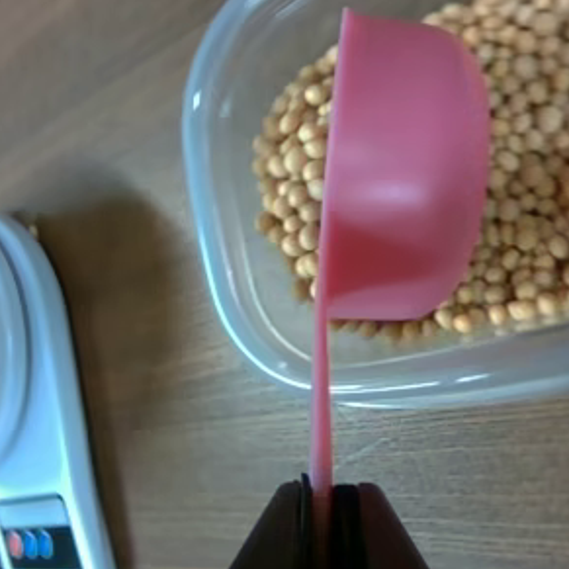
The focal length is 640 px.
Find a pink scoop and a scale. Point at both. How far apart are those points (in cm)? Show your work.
Pink scoop: pixel (409, 116), depth ≈ 12.0 cm
Scale: pixel (14, 523), depth ≈ 32.6 cm
Difference across the image ≈ 23.8 cm
Depth difference = 32.6 − 12.0 = 20.6 cm
Total distance = √(difference across the image² + depth difference²) = √(23.8² + 20.6²) = 31.5 cm
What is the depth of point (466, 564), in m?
0.21
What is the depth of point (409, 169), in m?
0.12
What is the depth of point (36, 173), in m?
0.35
